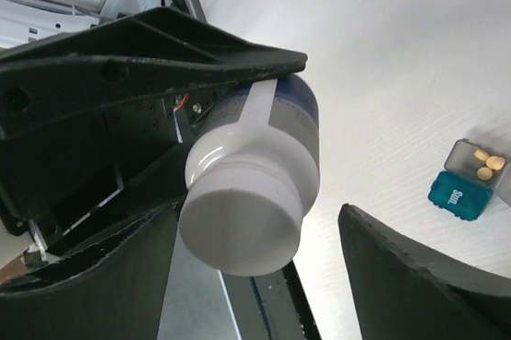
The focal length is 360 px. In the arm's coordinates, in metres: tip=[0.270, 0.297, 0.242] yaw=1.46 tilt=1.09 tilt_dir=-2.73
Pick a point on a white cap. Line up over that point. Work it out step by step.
White cap: pixel (241, 218)
Spot straight below the gripper: (431, 188)
Offset right in the image ≈ 0.024 m (measured in the arm's xy plane; from this camera angle, the point appears left of the landing spot)
Offset up in the image ≈ 0.003 m
Image right, in the arm's axes = (cos(yaw), sin(yaw)) = (cos(1.46), sin(1.46)) = (0.111, 0.994)
Image up, in the arm's axes = (-sin(yaw), cos(yaw)) = (-0.994, 0.111)
Move = offset right × image right + offset up × image up = 0.024 × (0.111, 0.994) + 0.003 × (-0.994, 0.111) = (0.000, 0.024) m
New position = tip + move = (0.270, 0.297) + (0.000, 0.024) = (0.270, 0.321) m
Distance to move = √(0.000² + 0.024²) = 0.024 m
Lined up to begin with (within 0.02 m)? 0.024 ≥ 0.02, so no
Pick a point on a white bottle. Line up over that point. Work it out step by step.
White bottle: pixel (253, 170)
Spot straight below the gripper: (431, 188)
Offset right in the image ≈ 0.028 m (measured in the arm's xy plane; from this camera angle, the point appears left of the landing spot)
Offset up in the image ≈ 0.017 m
Image right, in the arm's axes = (cos(yaw), sin(yaw)) = (cos(1.46), sin(1.46)) = (0.111, 0.994)
Image up, in the arm's axes = (-sin(yaw), cos(yaw)) = (-0.994, 0.111)
Move = offset right × image right + offset up × image up = 0.028 × (0.111, 0.994) + 0.017 × (-0.994, 0.111) = (-0.014, 0.030) m
New position = tip + move = (0.270, 0.297) + (-0.014, 0.030) = (0.256, 0.327) m
Distance to move = √((-0.014)² + 0.030²) = 0.033 m
Lined up to begin with (within 0.02 m)? 0.033 ≥ 0.02, so no
